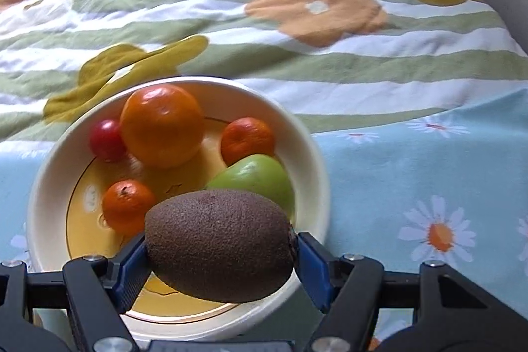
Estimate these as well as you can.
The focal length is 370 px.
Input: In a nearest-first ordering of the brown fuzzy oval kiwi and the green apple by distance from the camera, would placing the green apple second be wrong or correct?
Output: Correct
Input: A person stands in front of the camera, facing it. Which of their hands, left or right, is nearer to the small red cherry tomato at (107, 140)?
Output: Right
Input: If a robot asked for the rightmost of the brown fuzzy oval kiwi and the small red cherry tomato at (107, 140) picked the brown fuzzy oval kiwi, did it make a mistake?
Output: No
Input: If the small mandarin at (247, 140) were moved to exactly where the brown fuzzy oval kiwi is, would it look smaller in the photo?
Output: No
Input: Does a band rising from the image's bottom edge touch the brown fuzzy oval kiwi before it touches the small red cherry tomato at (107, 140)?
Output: Yes
